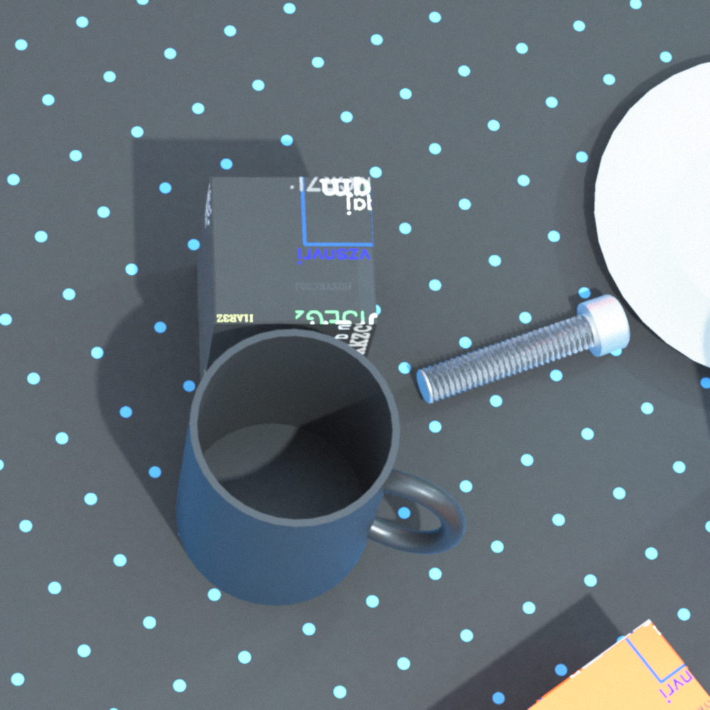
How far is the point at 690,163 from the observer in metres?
1.40

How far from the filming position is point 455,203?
1.38 metres

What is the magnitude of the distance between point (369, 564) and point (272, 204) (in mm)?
163

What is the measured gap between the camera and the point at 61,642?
4.221 ft

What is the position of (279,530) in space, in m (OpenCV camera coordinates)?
(-0.030, 0.069, 1.213)

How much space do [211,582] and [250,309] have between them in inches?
4.98

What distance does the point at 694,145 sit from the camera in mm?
1400

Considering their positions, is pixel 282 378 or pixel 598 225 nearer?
pixel 282 378

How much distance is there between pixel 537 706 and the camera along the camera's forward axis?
1.22 m

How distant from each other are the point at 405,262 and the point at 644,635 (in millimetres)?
224

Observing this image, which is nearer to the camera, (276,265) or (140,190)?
(276,265)

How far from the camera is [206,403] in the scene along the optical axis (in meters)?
1.25

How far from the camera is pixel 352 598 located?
1308 mm

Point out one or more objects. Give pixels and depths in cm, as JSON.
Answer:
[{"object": "bolt", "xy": [531, 349], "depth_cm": 134.0}, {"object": "mug", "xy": [296, 461], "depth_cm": 132.4}]

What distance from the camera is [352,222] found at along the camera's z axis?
1273 mm

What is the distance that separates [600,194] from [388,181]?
3.77 inches

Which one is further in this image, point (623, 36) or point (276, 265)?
point (623, 36)

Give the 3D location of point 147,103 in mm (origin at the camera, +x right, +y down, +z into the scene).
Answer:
(-94, -114, 1385)
